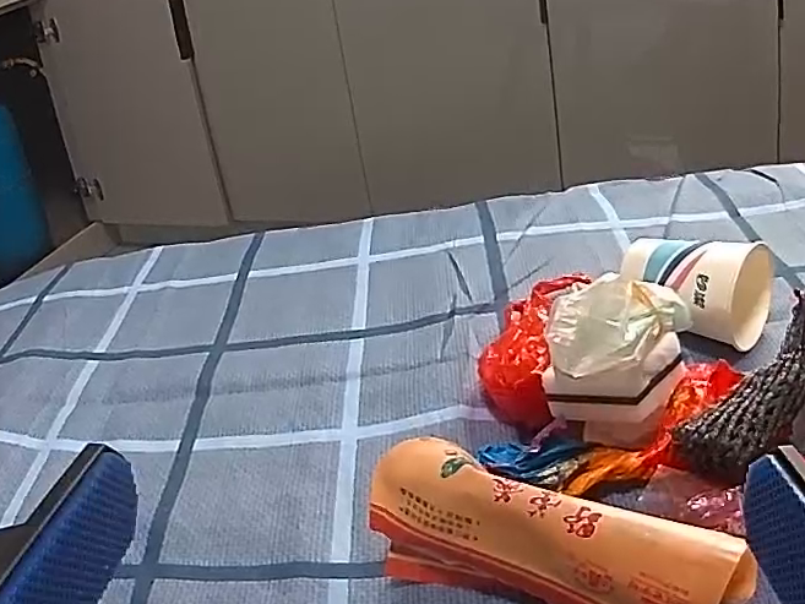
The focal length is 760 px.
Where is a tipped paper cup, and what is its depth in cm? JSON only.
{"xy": [706, 278], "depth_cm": 43.1}
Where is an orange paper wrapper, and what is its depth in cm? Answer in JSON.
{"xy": [559, 548], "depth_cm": 27.5}
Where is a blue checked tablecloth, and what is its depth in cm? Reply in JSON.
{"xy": [240, 370], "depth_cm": 50.8}
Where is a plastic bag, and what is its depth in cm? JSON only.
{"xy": [603, 326], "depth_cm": 33.0}
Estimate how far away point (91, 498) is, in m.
0.095
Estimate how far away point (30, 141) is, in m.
1.900
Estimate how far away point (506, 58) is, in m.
1.404
